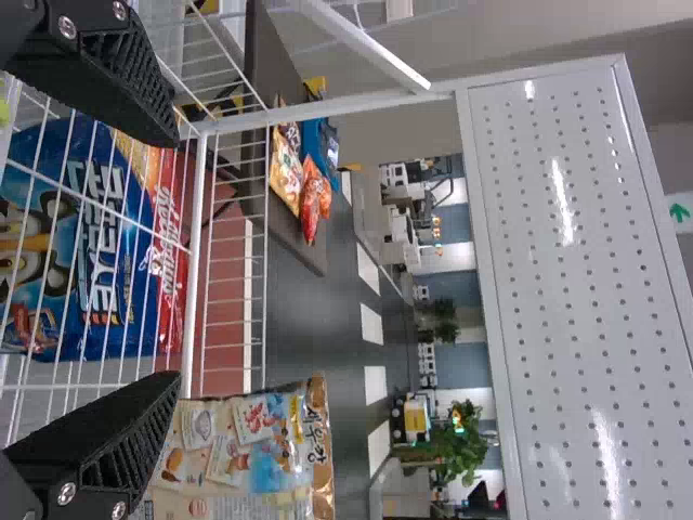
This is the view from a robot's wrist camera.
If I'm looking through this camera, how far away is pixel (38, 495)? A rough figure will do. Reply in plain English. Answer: The camera is separated from pixel (38, 495) by 0.08 m.
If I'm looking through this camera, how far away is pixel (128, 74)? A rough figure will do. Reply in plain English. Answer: The camera is separated from pixel (128, 74) by 0.12 m.
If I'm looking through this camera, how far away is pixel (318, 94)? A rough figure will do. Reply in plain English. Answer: The camera is separated from pixel (318, 94) by 1.91 m.
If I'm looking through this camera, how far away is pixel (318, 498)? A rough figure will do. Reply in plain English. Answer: The camera is separated from pixel (318, 498) by 0.40 m.
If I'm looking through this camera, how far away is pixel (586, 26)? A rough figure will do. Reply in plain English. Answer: The camera is separated from pixel (586, 26) by 1.69 m.
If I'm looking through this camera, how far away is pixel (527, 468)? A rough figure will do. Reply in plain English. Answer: The camera is separated from pixel (527, 468) by 0.39 m.
